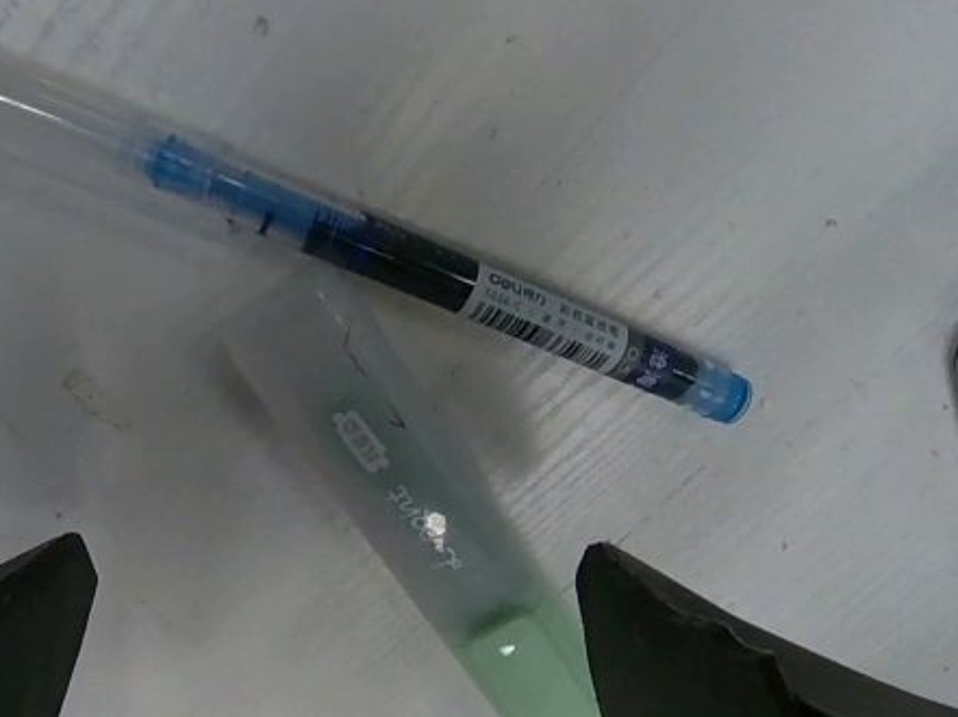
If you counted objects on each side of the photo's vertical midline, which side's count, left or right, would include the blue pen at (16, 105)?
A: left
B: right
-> A: left
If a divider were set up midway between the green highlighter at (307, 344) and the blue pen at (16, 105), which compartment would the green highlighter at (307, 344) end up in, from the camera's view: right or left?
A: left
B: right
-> B: right
